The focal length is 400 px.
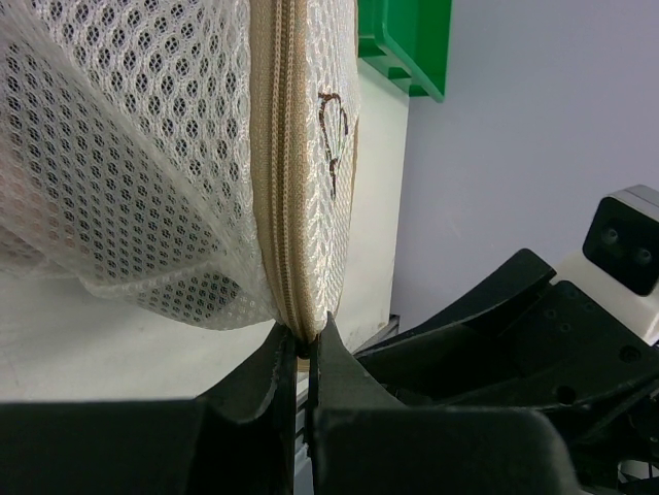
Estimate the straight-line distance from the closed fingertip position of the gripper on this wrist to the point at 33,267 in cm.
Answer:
13.0

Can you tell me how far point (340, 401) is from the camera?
0.07 m

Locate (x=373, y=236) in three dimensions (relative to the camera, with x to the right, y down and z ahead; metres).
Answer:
(0.057, -0.022, 0.622)

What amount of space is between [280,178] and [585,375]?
15.9cm

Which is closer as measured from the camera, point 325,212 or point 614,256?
point 325,212

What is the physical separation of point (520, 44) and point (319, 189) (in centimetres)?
76.3

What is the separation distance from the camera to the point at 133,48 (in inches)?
4.07

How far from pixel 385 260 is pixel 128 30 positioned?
61.7 cm

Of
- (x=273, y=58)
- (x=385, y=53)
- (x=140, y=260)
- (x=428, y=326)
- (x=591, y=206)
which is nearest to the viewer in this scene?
(x=273, y=58)

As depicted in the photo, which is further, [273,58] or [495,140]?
[495,140]

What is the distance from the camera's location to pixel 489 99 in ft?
2.38

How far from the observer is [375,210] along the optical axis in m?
0.62

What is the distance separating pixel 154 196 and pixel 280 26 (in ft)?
0.22

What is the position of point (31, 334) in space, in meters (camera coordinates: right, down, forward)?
(-0.138, 0.038, 0.179)

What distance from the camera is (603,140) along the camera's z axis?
664mm

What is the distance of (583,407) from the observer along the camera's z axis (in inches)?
6.69

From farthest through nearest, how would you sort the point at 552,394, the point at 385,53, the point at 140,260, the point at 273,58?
the point at 385,53
the point at 552,394
the point at 140,260
the point at 273,58

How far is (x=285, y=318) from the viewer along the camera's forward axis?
116mm

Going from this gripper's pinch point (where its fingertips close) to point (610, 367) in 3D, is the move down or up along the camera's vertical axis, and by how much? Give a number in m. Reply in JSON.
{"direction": "down", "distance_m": 0.026}

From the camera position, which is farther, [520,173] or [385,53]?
[520,173]

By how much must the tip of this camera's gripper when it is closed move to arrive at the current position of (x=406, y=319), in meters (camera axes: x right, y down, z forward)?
(0.150, 0.114, 0.665)

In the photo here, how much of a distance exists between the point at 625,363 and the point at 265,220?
0.17 metres

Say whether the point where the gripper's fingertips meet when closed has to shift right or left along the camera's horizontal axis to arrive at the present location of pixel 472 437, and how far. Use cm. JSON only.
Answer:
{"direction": "right", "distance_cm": 1.9}

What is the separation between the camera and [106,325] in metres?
0.21

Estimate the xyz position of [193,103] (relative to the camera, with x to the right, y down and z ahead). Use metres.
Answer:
(-0.039, -0.040, 0.109)

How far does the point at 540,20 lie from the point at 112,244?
0.81 m

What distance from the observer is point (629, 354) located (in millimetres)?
174
